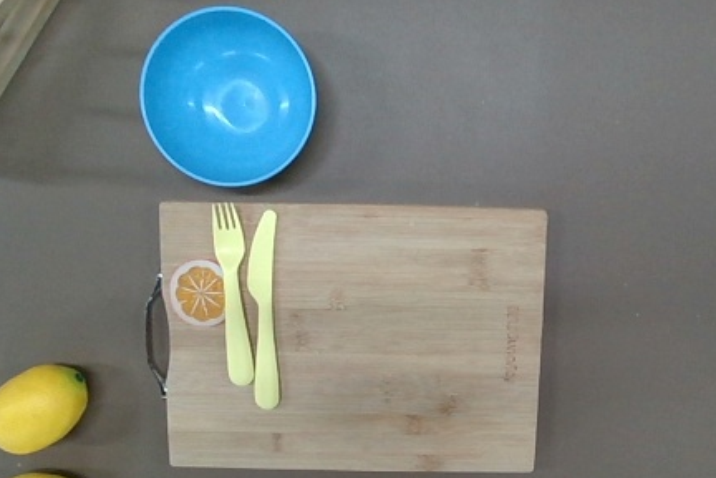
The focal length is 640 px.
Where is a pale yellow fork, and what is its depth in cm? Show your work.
Location: (227, 233)
Edges: (225, 205), (244, 383)
Apparent span = sqrt((244 - 225)^2 + (383 - 205)^2) = 179 px
Actual span ≈ 15.5 cm
Distance from the camera = focal length * actual span / apparent span = 640 * 15.5 / 179 = 55.4 cm
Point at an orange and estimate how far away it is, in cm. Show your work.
Location: (198, 296)
Edges: (197, 259), (197, 324)
Apparent span = 324 - 259 = 65 px
Actual span ≈ 5.6 cm
Distance from the camera = focal length * actual span / apparent span = 640 * 5.6 / 65 = 55.1 cm
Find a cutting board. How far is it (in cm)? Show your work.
Location: (408, 307)
Edges: (169, 333), (538, 341)
Apparent span = sqrt((538 - 169)^2 + (341 - 333)^2) = 369 px
Actual span ≈ 32.3 cm
Distance from the camera = focal length * actual span / apparent span = 640 * 32.3 / 369 = 56.0 cm
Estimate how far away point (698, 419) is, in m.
0.590
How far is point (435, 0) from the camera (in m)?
0.534
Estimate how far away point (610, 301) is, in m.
0.573
